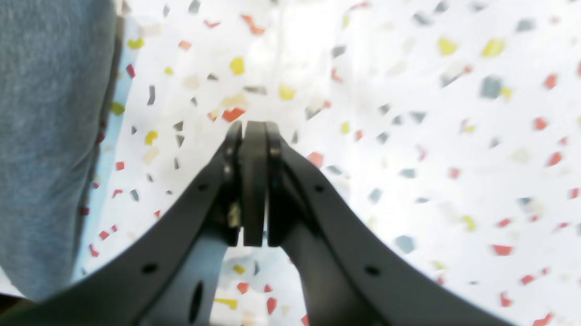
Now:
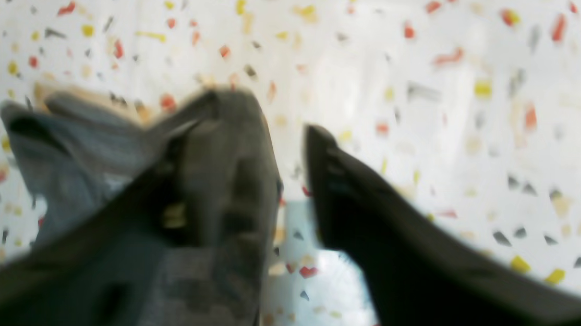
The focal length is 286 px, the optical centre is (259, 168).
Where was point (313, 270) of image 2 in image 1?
[237, 113]
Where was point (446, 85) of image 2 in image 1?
out of view
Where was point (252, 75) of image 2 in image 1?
out of view
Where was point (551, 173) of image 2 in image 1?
out of view
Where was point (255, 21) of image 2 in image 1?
out of view
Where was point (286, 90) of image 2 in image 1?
out of view
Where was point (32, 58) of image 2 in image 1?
out of view
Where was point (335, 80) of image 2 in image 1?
out of view
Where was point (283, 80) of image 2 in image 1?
out of view
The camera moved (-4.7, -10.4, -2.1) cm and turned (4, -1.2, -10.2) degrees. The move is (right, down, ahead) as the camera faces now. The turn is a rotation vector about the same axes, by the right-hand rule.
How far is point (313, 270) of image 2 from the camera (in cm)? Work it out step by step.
In image 1: (237, 113)
Lens distortion: small
Corrected for the turn = (237, 113) rotated by (-4, 1.2, 10.2) degrees = (251, 131)
Disparity in y = 131 − 270 = -139 px
Pixels from centre = 131 − 168 = -37 px
Depth = (focal length × move down − pixels from centre × move ahead) ÷ disparity = (286 × (-10.4) − (-37) × (-2.1)) ÷ (-139) = (-2974.4 − 77.7) ÷ (-139) = -3052.1 ÷ (-139) = 22.0 cm
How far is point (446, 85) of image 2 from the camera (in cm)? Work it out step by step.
In image 1: out of view, so can't triangulate
Estimated depth ≈ 19.1 cm
